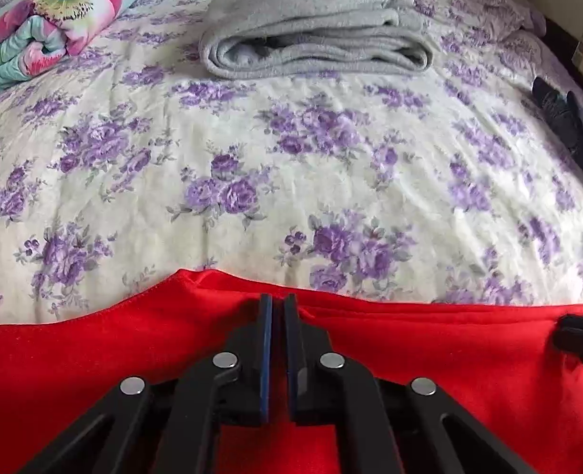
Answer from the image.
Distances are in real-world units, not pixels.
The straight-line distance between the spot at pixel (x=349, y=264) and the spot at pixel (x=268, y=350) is 2.9 in.
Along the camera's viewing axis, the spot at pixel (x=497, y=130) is 9.0 in out.
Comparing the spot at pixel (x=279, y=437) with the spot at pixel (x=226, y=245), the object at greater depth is the spot at pixel (x=226, y=245).
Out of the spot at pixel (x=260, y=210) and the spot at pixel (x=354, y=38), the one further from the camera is the spot at pixel (x=354, y=38).
